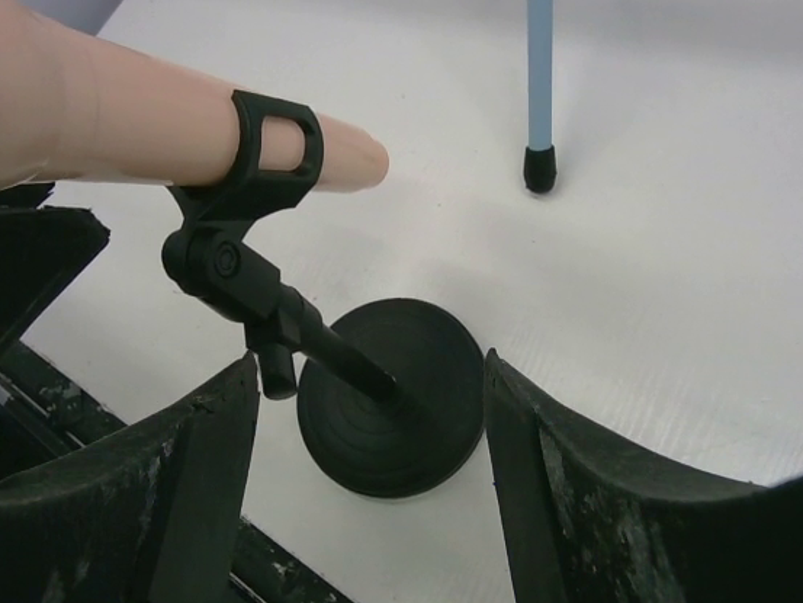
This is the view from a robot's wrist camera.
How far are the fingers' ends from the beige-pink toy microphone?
Roughly 3.7 in
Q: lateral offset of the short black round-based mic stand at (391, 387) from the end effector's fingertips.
Right 0.2 in
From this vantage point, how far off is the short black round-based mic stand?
Roughly 12.3 in
